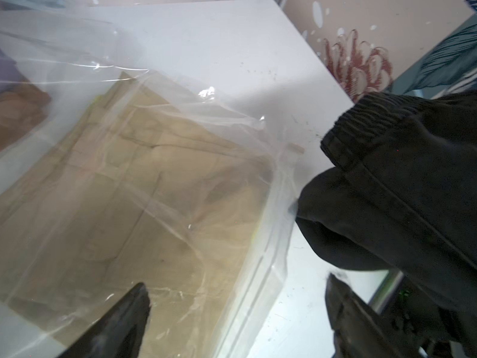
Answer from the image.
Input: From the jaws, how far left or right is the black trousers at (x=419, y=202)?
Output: Taken left-right from the claw, the black trousers at (x=419, y=202) is located 105 millimetres right.
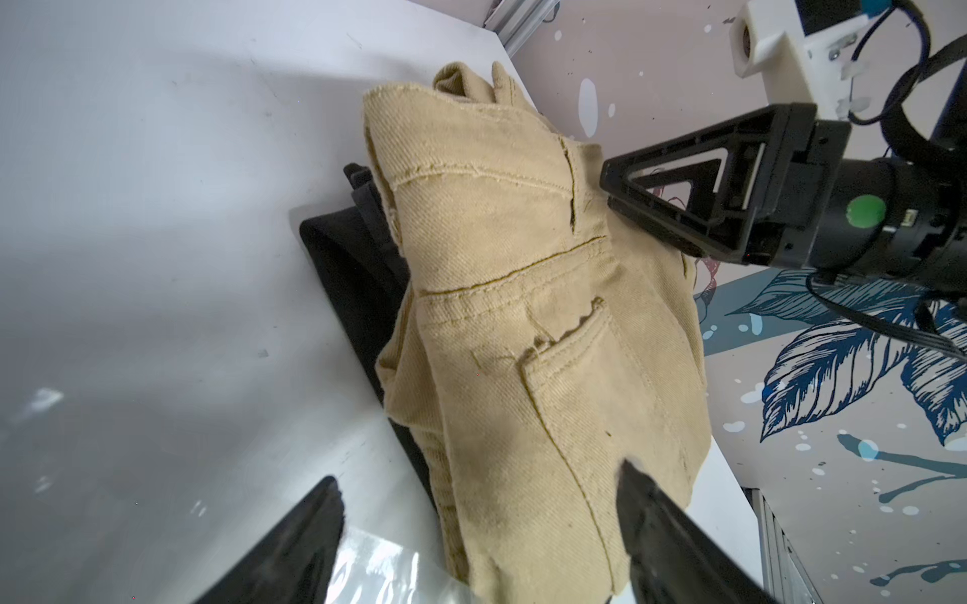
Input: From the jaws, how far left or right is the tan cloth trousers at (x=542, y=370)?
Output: Taken left-right from the claw, the tan cloth trousers at (x=542, y=370) is located 23 millimetres right.
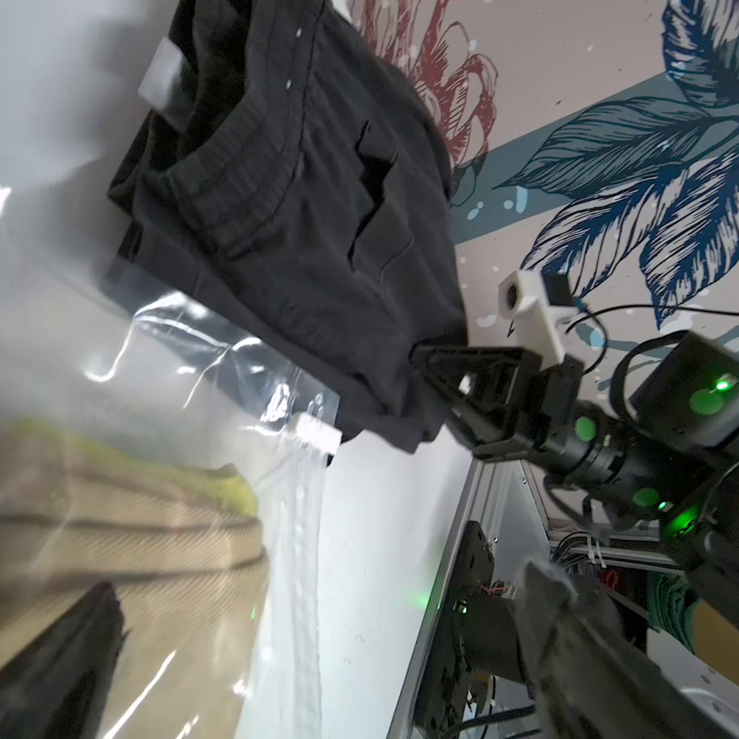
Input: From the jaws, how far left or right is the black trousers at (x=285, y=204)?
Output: Taken left-right from the claw, the black trousers at (x=285, y=204) is located 18 millimetres left.
